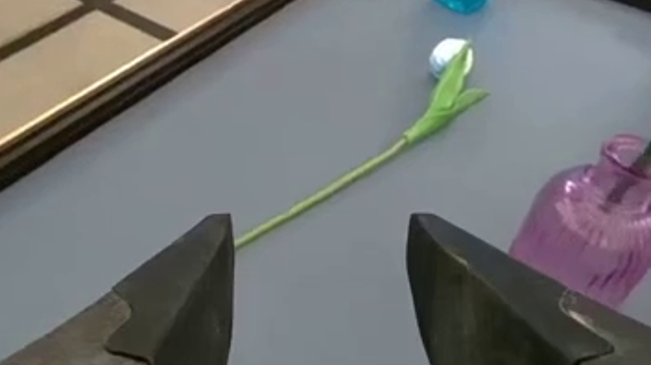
**In a sideways sweep starting at the far right edge of the camera view, does the gripper line up with the pink vase after or before its current spot?**
before

**To look directly at the pink vase, should a person sharing the camera's viewpoint turn left or right?**
right

